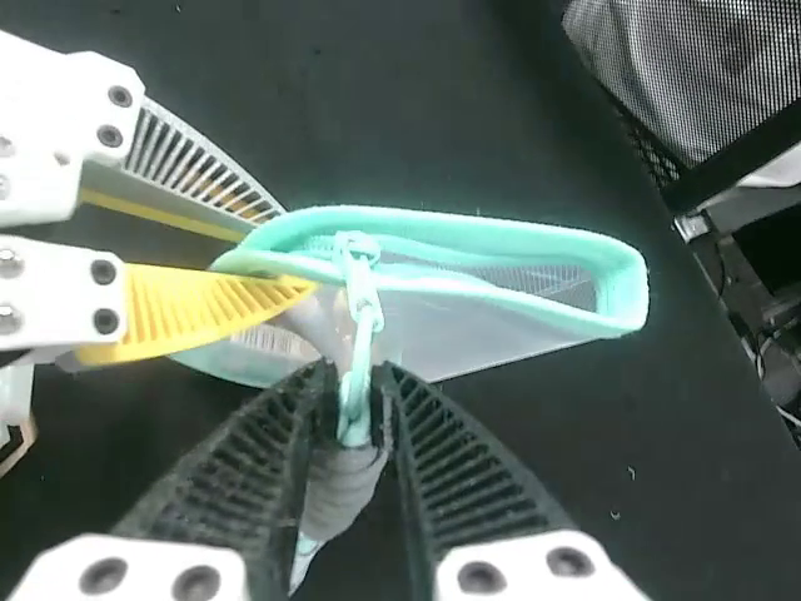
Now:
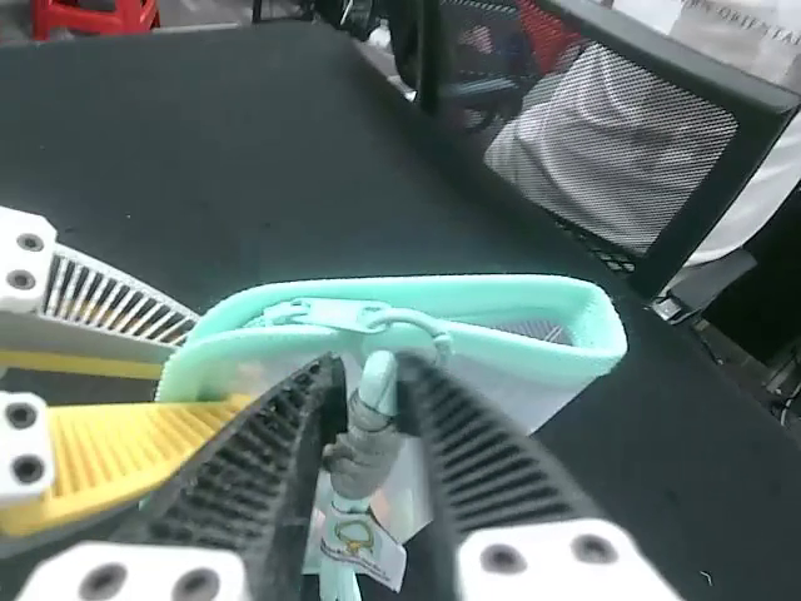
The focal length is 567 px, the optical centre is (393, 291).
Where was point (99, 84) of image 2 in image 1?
out of view
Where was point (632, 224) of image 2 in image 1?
[695, 129]
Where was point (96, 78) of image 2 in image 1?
out of view
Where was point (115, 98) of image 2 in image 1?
out of view
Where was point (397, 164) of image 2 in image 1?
[471, 7]
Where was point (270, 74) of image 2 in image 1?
out of view
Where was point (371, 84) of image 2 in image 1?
out of view
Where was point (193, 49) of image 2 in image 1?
out of view
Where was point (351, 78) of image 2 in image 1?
out of view
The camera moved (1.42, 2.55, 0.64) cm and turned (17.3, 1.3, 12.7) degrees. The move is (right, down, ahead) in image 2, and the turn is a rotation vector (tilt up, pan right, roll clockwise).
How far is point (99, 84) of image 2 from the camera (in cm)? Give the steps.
In image 1: out of view, so can't triangulate
Estimated depth: about 53.3 cm
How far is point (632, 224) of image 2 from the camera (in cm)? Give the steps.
In image 1: (695, 129)
Lens distortion: small
With the camera's turn undone = (695, 129) rotated by (-17.3, -1.3, -12.7) degrees = (641, 247)
Parallax in y = 247 - 224 = 23 px
Pixels from centre = 247 - 291 = -44 px
Depth = (focal length * move down - pixels from centre * move ahead) / parallax = (567 * 2.55 - (-44) * 0.64) / 23 = (1445.85 - (-28.16)) / 23 = 1474.01 / 23 = 64.1 cm
